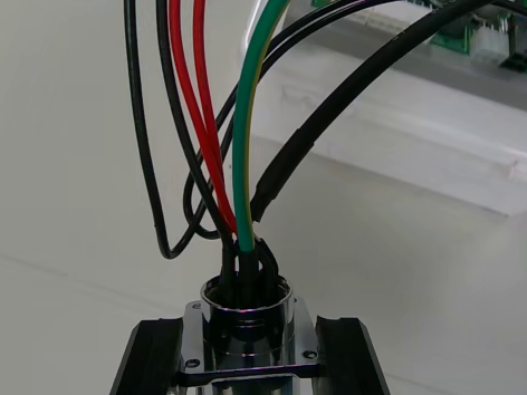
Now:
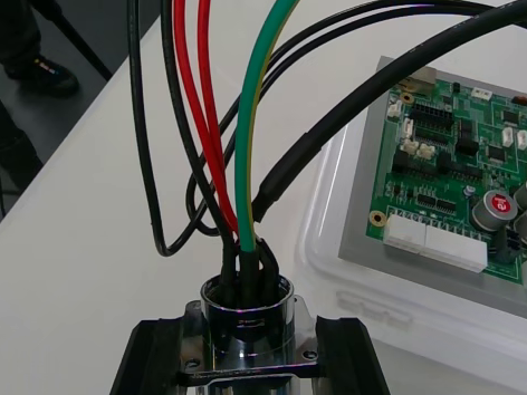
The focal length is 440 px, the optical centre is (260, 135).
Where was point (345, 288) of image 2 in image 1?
[289, 79]
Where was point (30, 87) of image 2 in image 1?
out of view
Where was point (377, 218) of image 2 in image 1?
out of view
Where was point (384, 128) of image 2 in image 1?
out of view
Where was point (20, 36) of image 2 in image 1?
out of view
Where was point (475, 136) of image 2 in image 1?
out of view
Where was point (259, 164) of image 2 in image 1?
out of view
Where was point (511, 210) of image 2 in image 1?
out of view
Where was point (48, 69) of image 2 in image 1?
out of view
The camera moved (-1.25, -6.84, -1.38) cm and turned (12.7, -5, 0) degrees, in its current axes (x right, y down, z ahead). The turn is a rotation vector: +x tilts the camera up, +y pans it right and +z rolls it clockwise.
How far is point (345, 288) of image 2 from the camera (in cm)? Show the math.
In image 1: (289, 79)
Lens distortion: small
With the camera's turn undone = (289, 79) rotated by (-12.7, 5, 0) degrees = (328, 177)
Parallax in y = 177 - 288 = -111 px
Pixels from centre = 177 - 135 = 42 px
Depth = (focal length · move down - pixels from centre · move ahead) / parallax = (440 · (-6.84) - 42 · (-1.38)) / (-111) = (-3009.6 - (-57.96)) / (-111) = -2951.64 / (-111) = 26.6 cm
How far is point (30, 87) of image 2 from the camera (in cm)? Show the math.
In image 1: out of view, so can't triangulate
Depth ≈ 151.3 cm
